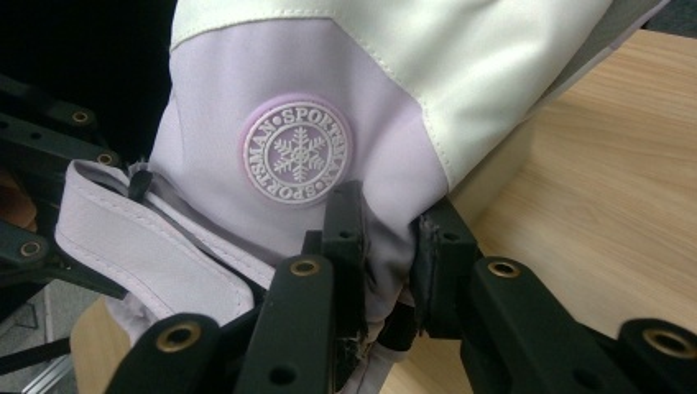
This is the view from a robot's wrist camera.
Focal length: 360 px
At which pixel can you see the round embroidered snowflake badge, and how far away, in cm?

(x=295, y=151), 8.3 centimeters

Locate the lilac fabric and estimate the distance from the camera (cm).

(x=385, y=238), 8.6 centimeters

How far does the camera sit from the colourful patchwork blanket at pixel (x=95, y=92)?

No colourful patchwork blanket visible.

